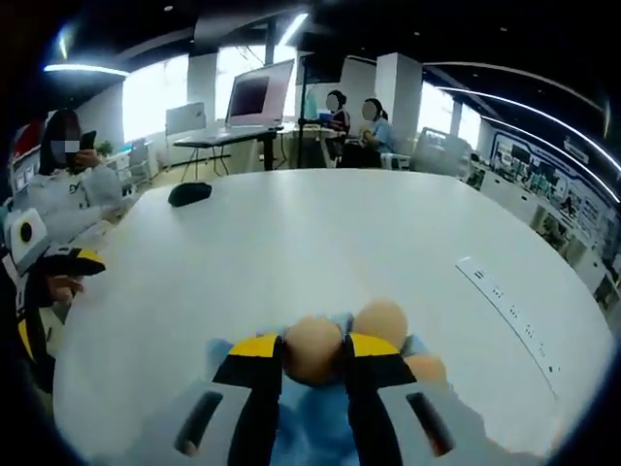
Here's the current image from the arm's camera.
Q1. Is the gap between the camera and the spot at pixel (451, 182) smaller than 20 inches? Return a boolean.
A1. False

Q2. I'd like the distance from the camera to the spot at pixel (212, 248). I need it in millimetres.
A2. 250

